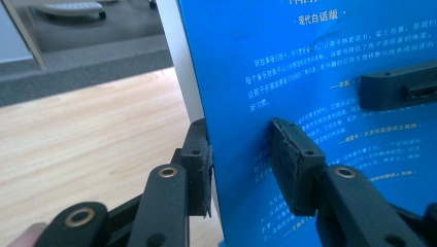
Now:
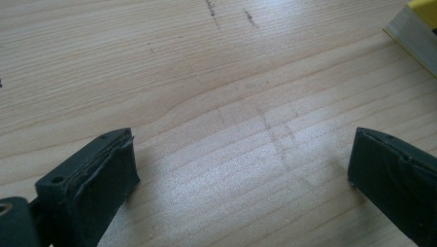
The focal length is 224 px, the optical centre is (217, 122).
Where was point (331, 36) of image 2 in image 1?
out of view
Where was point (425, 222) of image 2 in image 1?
on the gripper
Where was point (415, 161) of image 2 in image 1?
on the gripper
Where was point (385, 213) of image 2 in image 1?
on the gripper
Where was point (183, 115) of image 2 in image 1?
out of view
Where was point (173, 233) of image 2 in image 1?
out of view
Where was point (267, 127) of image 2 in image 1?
out of view
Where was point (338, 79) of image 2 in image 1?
out of view
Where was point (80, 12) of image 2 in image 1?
out of view
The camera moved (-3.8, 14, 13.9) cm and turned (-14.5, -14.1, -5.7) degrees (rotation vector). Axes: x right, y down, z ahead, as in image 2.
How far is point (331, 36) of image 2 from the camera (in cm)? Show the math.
In image 1: out of view, so can't triangulate
Depth by eye ≈ 13.2 cm
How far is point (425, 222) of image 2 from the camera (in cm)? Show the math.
In image 1: it moves with the camera, so can't triangulate
Depth by eye ≈ 5.9 cm
